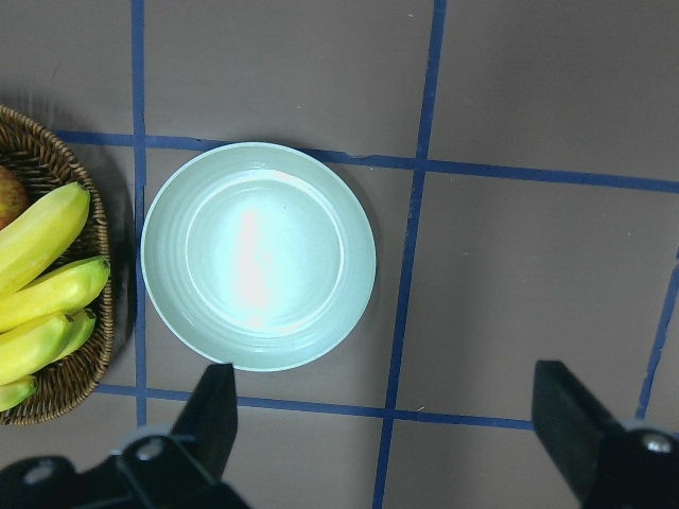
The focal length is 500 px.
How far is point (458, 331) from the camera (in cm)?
45.7
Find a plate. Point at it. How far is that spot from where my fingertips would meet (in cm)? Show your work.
Where the fingertips would meet: at (383, 373), depth ~ 15.9 cm
Plate: at (258, 244), depth ~ 43.2 cm
Ahead = object depth - fingertip depth = 43.2 - 15.9 = 27.3 cm
Right of the fingertips ~ -8.9 cm
Down from the fingertips ~ -4.6 cm
Straight-line distance = sqrt(ahead**2 + right**2 + down**2) = sqrt(27.3**2 + (-8.9)**2 + (-4.6)**2) = 29.1 cm
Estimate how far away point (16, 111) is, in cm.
37.5
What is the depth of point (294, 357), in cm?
44.0
